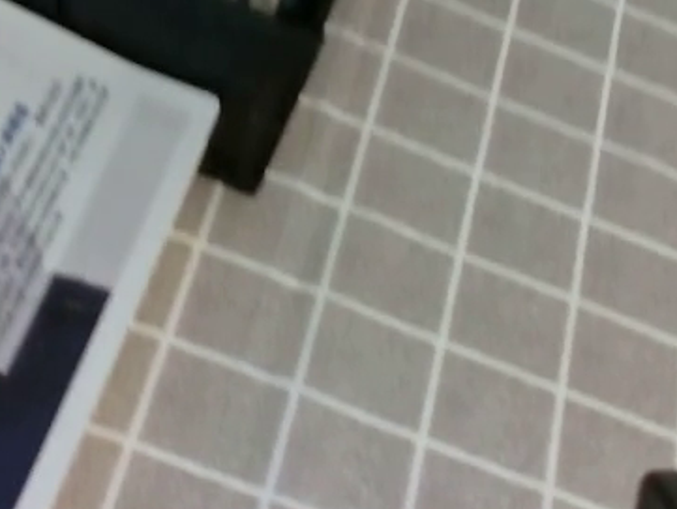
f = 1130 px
1. As seen in the photo, which lies farther from the camera: pixel (240, 494) or pixel (610, 25)?
(a) pixel (240, 494)
(b) pixel (610, 25)
(b) pixel (610, 25)
2. As seen in the photo, which lies farther from the camera: the stand near (231, 57) or pixel (518, 154)?
(a) pixel (518, 154)
(b) the stand near (231, 57)
(a) pixel (518, 154)
3. As seen in the photo, which lies farther from the camera: pixel (75, 478) or pixel (362, 310)?
(a) pixel (362, 310)
(b) pixel (75, 478)
(a) pixel (362, 310)
